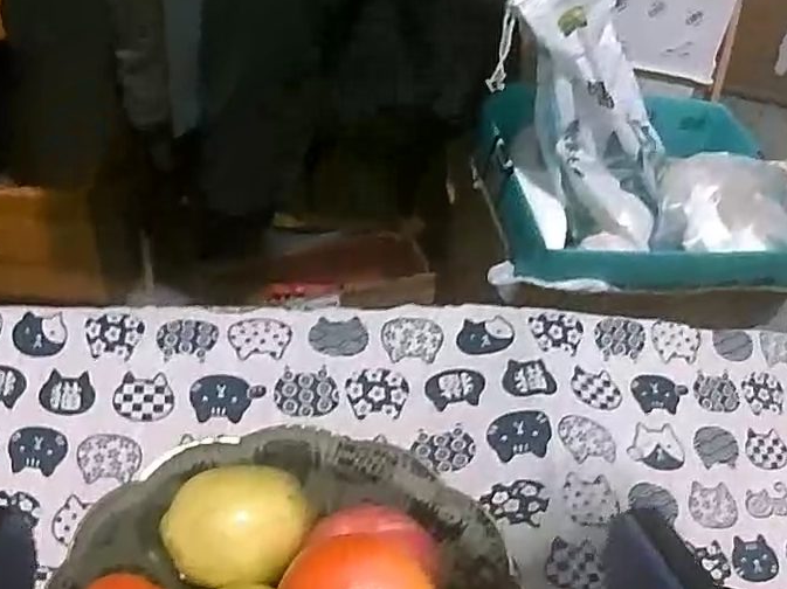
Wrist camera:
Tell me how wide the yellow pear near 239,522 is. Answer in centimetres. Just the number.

8

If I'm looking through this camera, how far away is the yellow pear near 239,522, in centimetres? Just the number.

35

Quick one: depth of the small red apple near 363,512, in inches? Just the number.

14

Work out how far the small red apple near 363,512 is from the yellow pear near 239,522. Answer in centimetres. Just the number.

6

